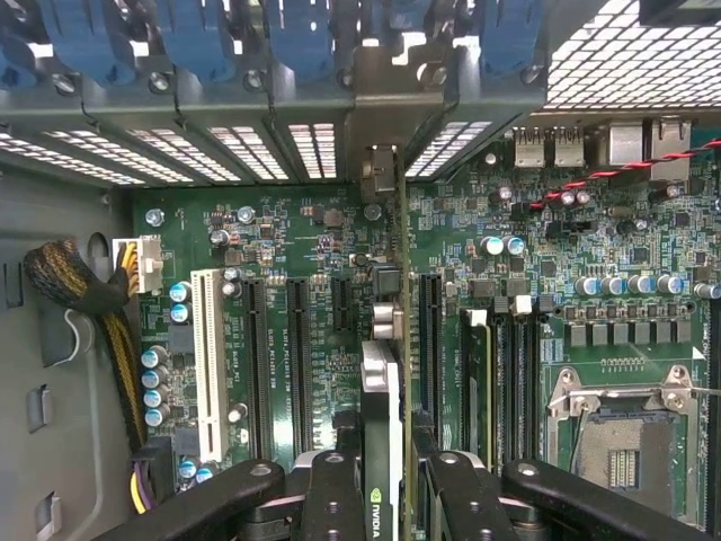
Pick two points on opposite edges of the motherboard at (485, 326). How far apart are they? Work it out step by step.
Actual size ≈ 27.6 cm
Edge pixels: (140, 305), (708, 341)
Size in the image = √((708 − 140)² + (341 − 305)²) = 569 px
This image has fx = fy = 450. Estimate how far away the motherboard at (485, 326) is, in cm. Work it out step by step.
Distance = focal length × actual size ÷ size in the image = 450 × 27.6 ÷ 569 = 21.8 cm
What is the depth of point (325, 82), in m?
0.10
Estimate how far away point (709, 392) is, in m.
0.21
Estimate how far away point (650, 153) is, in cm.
18.2
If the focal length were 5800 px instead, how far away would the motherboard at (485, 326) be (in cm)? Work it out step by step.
Distance = focal length × actual size ÷ size in the image = 5800 × 27.6 ÷ 569 = 281.3 cm
